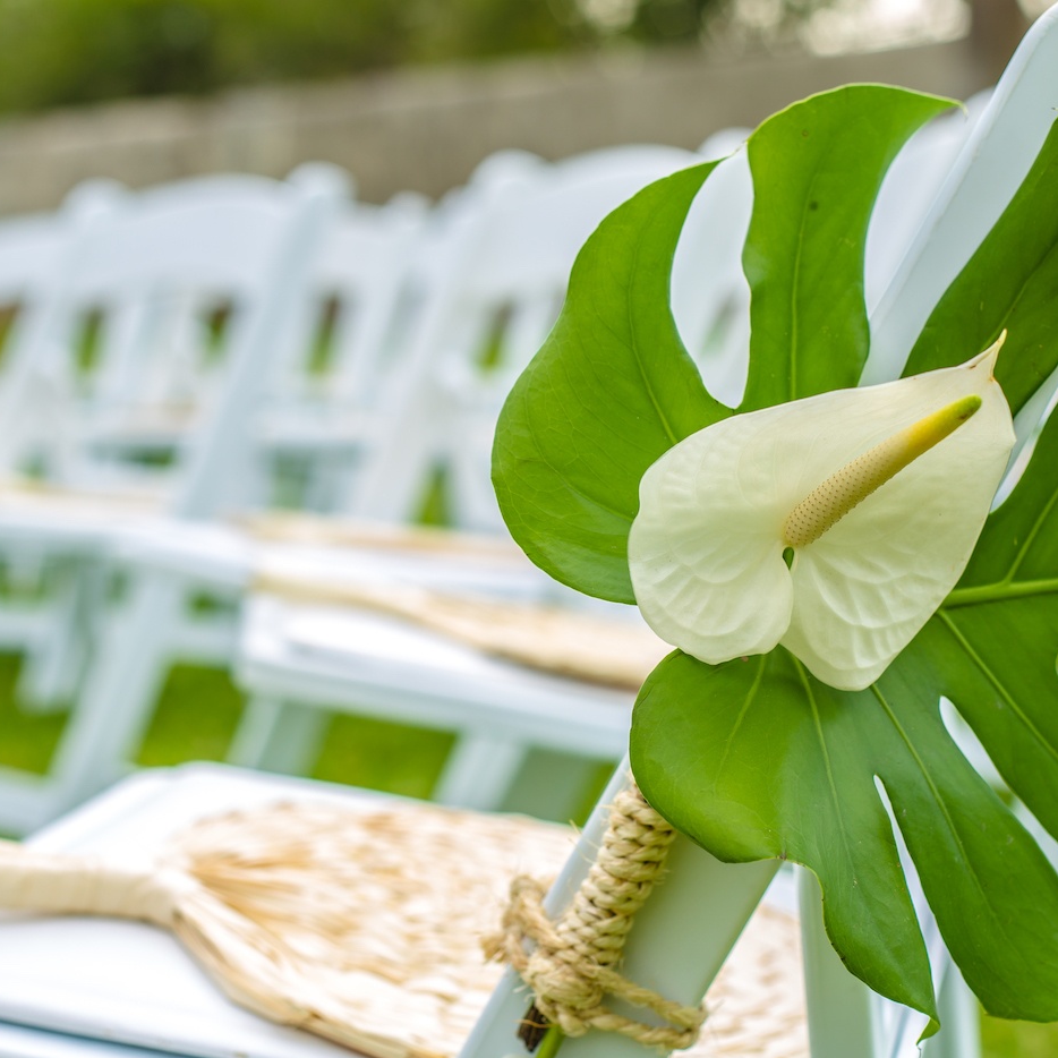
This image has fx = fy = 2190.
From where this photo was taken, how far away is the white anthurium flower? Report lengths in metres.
0.587 m
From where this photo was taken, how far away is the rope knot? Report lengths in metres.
0.643 m
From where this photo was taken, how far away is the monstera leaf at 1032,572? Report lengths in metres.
0.650 m
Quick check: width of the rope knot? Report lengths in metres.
0.067 m
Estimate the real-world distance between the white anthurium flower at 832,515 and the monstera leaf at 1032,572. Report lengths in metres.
0.094 m
